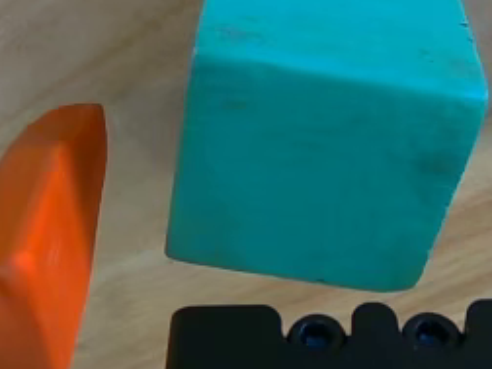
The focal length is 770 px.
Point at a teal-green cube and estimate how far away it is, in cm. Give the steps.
Pixel: (336, 96)
Opposite edges: (189, 91), (476, 139)
Size in the image = sqrt((476 - 189)**2 + (139 - 91)**2) = 291 px
True size ~ 3.9 cm
Depth = focal length * true size / size in the image = 770 * 3.9 / 291 = 10.3 cm
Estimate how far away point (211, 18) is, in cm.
10.5
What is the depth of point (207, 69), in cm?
10.0
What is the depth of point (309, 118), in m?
0.104
